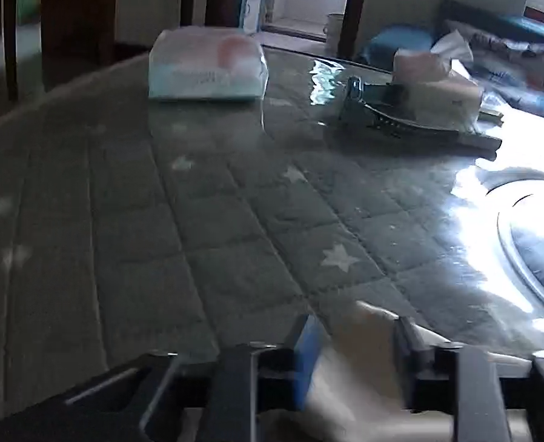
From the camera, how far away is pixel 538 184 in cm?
37.9

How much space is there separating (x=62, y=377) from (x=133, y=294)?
0.064 metres

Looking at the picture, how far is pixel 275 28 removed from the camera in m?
3.810

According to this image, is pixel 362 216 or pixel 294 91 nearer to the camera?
pixel 362 216

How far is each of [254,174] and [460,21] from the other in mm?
1823

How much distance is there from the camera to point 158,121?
0.421 meters

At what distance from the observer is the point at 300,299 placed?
0.792ft

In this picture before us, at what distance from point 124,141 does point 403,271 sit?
0.865ft

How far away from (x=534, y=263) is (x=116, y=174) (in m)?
0.318

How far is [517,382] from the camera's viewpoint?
8.5cm

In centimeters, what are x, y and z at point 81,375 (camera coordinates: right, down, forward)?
(-9.2, 7.1, 19.1)

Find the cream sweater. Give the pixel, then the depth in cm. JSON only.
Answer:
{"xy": [346, 371], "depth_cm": 18.8}

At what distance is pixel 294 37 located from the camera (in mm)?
3482

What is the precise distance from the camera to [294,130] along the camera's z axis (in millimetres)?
424

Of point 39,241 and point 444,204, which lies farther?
point 444,204

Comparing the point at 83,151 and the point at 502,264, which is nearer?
the point at 502,264

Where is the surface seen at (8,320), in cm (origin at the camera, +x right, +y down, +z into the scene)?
(-14.6, 5.3, 21.1)

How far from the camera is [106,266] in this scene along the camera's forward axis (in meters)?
0.253
